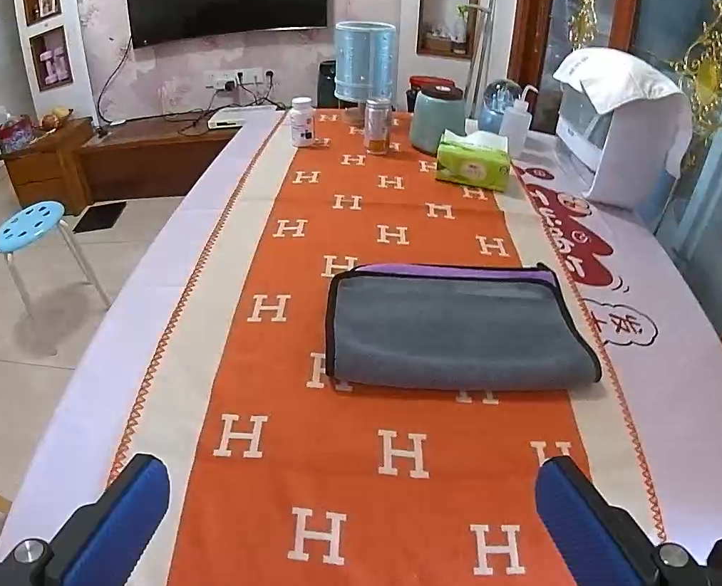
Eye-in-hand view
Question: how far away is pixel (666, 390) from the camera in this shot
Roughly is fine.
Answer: It's about 17 inches away.

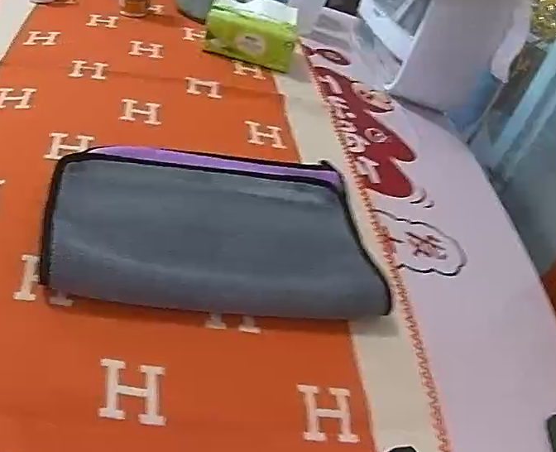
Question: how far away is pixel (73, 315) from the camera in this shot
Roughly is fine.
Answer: It's about 14 inches away.

